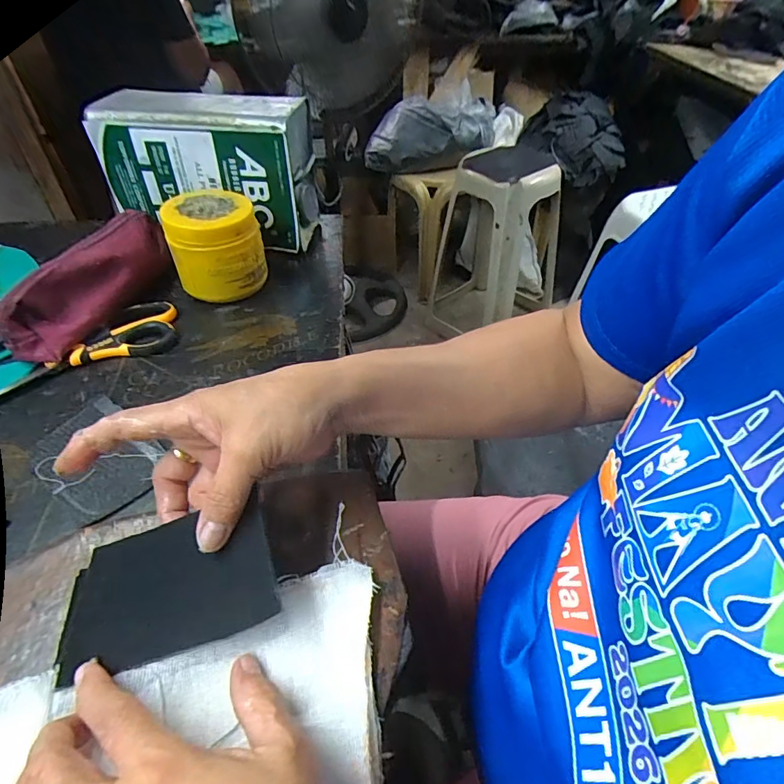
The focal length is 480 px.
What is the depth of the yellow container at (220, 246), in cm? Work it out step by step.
Edge pixels: (198, 189), (235, 301)
True size ≈ 13.0 cm
Size in pixels = √((235 − 198)² + (301 − 189)²) = 118 px
Depth = focal length × true size ÷ size in pixels = 480 × 13.0 ÷ 118 = 52.9 cm
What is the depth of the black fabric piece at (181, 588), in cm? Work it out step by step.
Edge pixels: (59, 641), (273, 562)
True size ≈ 12.3 cm
Size in pixels = √((273 − 59)² + (641 − 562)²) = 228 px
Depth = focal length × true size ÷ size in pixels = 480 × 12.3 ÷ 228 = 25.9 cm
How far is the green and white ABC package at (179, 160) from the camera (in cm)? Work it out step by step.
Edge pixels: (91, 146), (314, 157)
True size ≈ 27.4 cm
Size in pixels = √((314 − 91)² + (157 − 146)²) = 223 px
Depth = focal length × true size ÷ size in pixels = 480 × 27.4 ÷ 223 = 59.0 cm
